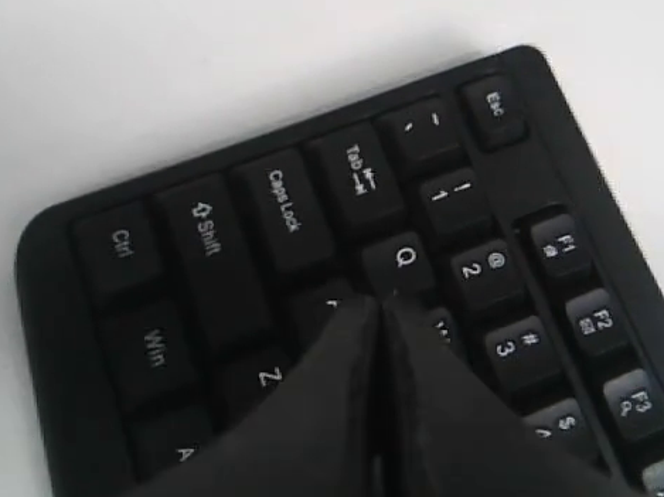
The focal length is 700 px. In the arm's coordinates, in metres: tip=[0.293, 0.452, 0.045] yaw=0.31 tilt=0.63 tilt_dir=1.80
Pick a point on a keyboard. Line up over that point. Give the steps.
Keyboard: pixel (203, 240)
Going straight down, the gripper lands at: (357, 382)
Gap right in the image ≈ -0.037 m
Gap up in the image ≈ 0.031 m
Image right, in the arm's axes = (cos(yaw), sin(yaw)) = (cos(0.31), sin(0.31)) = (0.952, 0.305)
Image up, in the arm's axes = (-sin(yaw), cos(yaw)) = (-0.305, 0.952)
Move = gap right · image right + gap up · image up = -0.037 · (0.952, 0.305) + 0.031 · (-0.305, 0.952) = (-0.045, 0.018) m
New position = tip + move = (0.293, 0.452) + (-0.045, 0.018) = (0.248, 0.470) m
Length of the move = √((-0.045)² + 0.018²) = 0.048 m
Lined up before the move (within 0.02 m)? 0.048 ≥ 0.02, so no
